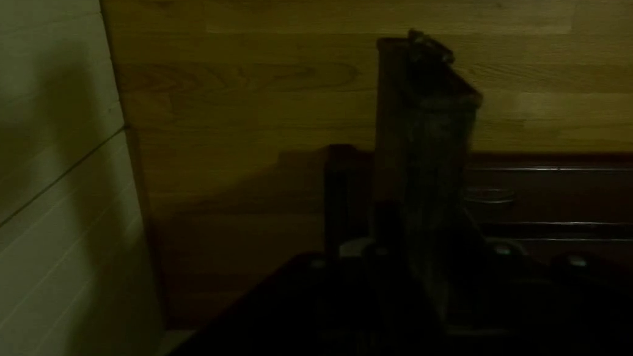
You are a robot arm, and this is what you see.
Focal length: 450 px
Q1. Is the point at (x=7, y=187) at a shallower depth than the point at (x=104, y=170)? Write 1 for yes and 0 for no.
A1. 1

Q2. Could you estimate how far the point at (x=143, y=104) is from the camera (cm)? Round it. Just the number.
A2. 94

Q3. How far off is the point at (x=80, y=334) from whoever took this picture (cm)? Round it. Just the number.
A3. 82

